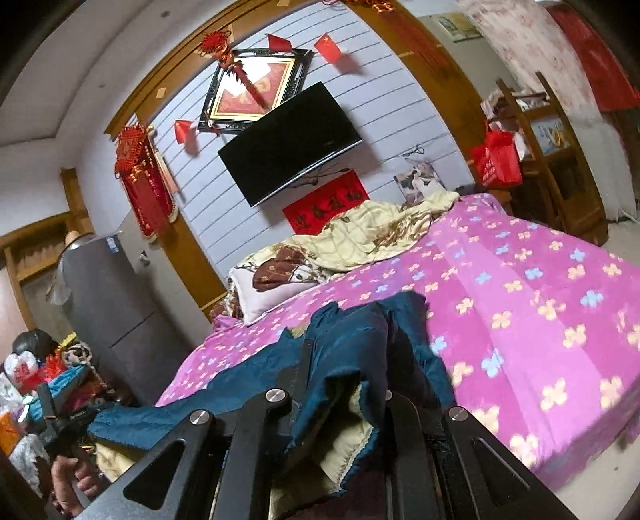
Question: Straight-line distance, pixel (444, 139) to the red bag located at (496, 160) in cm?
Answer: Best guess: 38.7 centimeters.

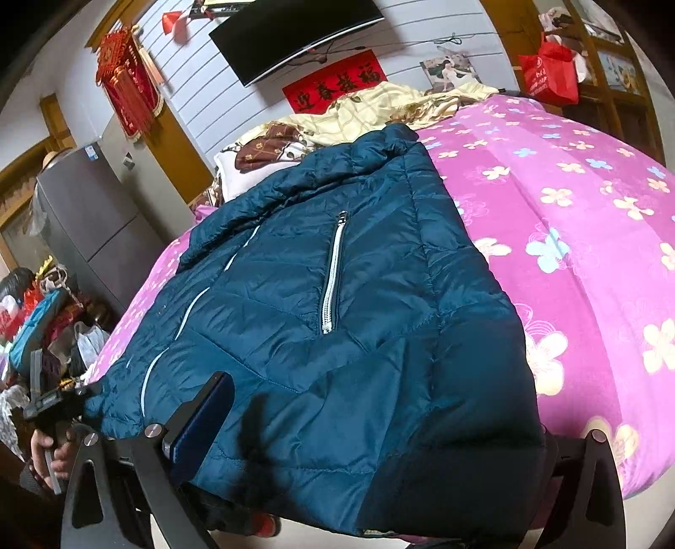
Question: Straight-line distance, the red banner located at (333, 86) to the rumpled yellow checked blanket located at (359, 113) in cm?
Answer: Best guess: 27.6 centimeters.

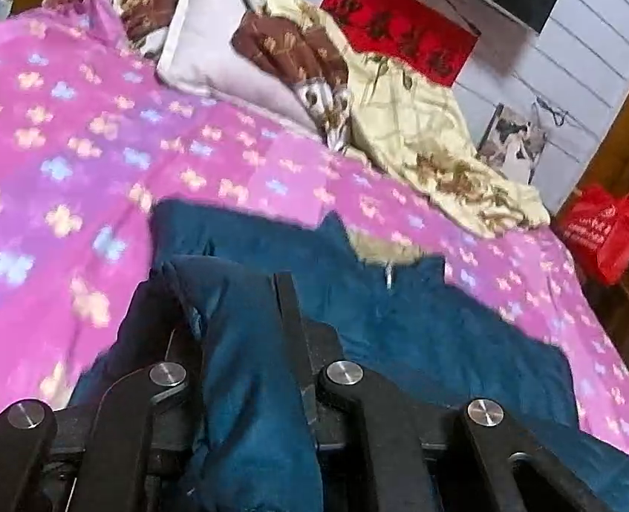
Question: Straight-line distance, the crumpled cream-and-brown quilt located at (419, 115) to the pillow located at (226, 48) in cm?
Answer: Best guess: 62.2 centimeters.

